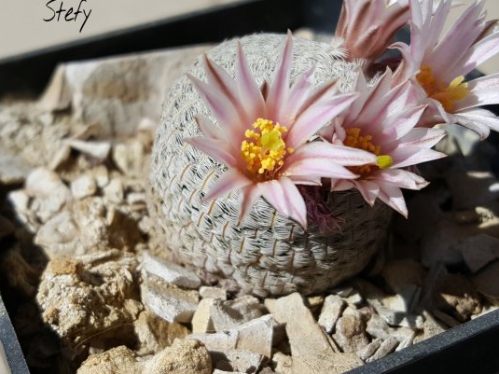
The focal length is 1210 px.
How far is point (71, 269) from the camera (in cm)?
17.4
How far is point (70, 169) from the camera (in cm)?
21.0
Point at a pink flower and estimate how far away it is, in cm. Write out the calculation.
Position in the image: (270, 135)
Opposite edges: (188, 76), (347, 178)
Size in the image = sqrt((347 - 188)^2 + (178 - 76)^2) = 189 px
True size ≈ 2.3 cm
Distance = focal length * true size / size in the image = 1210 * 2.3 / 189 = 14.7 cm
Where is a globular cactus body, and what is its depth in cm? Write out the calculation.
Position in the image: (262, 228)
Opposite edges: (199, 59), (301, 292)
Size in the image = sqrt((301 - 199)^2 + (292 - 59)^2) = 254 px
True size ≈ 3.6 cm
Distance = focal length * true size / size in the image = 1210 * 3.6 / 254 = 17.1 cm
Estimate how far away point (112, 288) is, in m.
0.177
